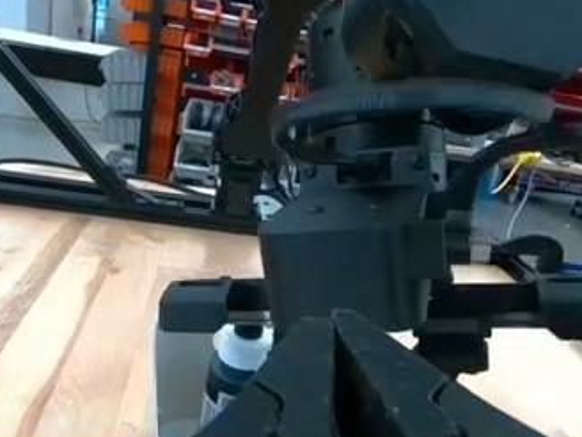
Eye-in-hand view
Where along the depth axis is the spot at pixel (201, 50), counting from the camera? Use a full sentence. The spot at pixel (201, 50) is at a depth of 224.5 cm.
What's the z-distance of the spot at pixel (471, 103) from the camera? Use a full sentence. Looking through the camera, the spot at pixel (471, 103) is about 16.2 cm away.
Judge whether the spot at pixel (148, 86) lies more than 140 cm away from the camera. Yep
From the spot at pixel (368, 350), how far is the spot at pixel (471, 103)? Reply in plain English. Straight-line distance, the spot at pixel (368, 350) to the spot at pixel (471, 103): 10.1 cm.
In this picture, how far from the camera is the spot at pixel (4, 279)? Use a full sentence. The range from the camera to the spot at pixel (4, 279) is 50.4 cm.
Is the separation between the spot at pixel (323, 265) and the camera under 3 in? Nope
